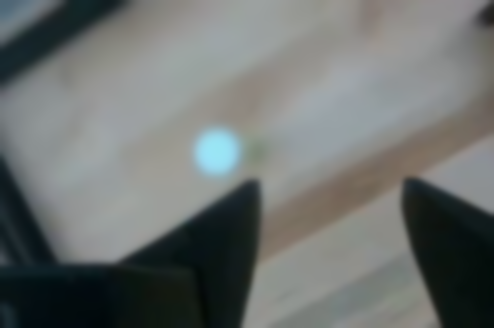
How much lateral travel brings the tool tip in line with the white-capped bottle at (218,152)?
Left by 0.056 m
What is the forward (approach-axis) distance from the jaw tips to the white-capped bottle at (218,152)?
0.089 m
